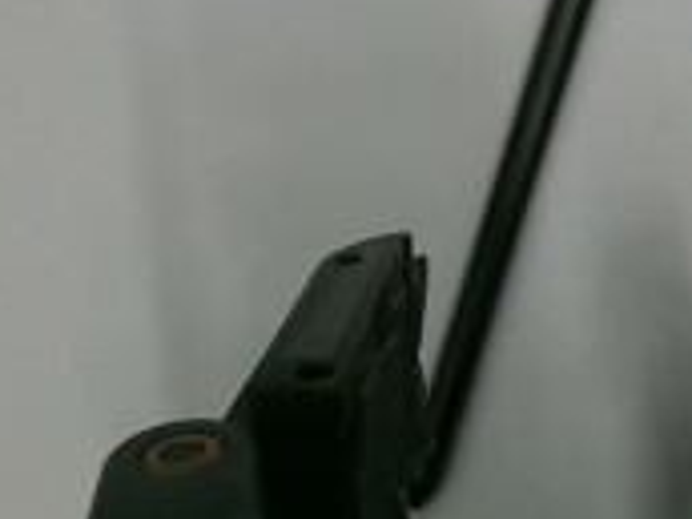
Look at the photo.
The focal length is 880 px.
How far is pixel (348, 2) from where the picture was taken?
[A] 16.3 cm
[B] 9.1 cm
[A]
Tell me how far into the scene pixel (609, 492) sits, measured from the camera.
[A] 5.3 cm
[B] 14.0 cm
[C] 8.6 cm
[B]
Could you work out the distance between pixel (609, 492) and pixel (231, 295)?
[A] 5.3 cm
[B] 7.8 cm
[B]
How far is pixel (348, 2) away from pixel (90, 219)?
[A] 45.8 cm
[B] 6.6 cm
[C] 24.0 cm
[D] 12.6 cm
[B]
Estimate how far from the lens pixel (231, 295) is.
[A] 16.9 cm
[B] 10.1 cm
[A]
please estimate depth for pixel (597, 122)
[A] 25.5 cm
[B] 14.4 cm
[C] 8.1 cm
[B]
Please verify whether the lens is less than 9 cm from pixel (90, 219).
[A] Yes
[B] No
[B]
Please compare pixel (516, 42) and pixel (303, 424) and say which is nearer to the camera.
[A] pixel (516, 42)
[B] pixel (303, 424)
[B]
